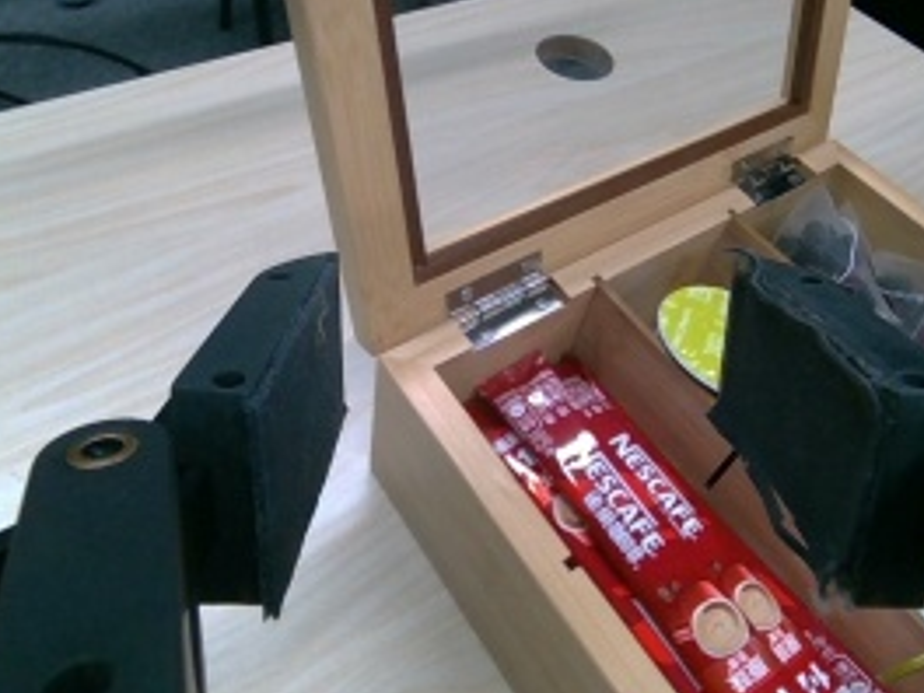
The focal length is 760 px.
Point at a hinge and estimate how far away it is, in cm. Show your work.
Pixel: (512, 299)
Endpoints: (490, 273), (516, 326)
Size in the image = sqrt((516 - 490)^2 + (326 - 273)^2) = 59 px
Actual size: about 1.9 cm
Distance = focal length * actual size / size in the image = 760 * 1.9 / 59 = 24.5 cm
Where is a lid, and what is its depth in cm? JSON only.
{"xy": [649, 61], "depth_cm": 26.5}
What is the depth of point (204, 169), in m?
0.37
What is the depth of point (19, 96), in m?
1.31
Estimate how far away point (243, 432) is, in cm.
7.1
